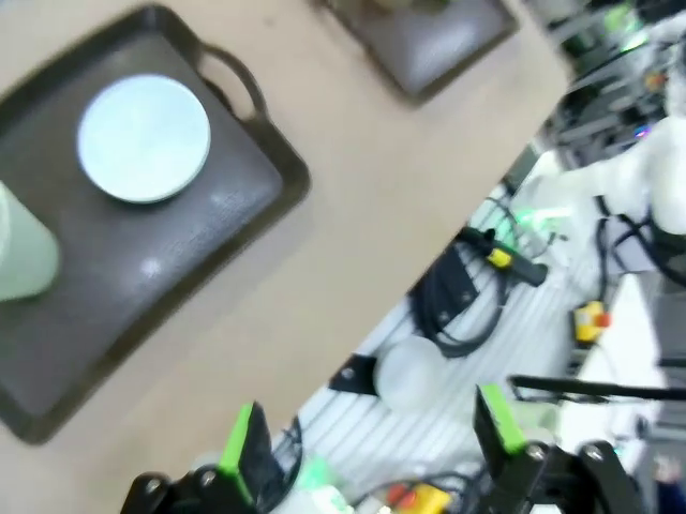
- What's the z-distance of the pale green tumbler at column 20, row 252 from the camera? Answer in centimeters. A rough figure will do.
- Around 18 cm.
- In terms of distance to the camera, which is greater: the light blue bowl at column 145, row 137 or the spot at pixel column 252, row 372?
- The spot at pixel column 252, row 372.
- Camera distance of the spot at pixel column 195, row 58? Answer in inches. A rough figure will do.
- Around 14 in.
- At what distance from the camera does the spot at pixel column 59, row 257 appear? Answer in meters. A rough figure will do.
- Around 0.28 m.
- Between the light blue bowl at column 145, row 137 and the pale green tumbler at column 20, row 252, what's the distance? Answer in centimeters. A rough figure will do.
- Around 14 cm.
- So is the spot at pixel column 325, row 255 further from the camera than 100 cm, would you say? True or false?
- False.
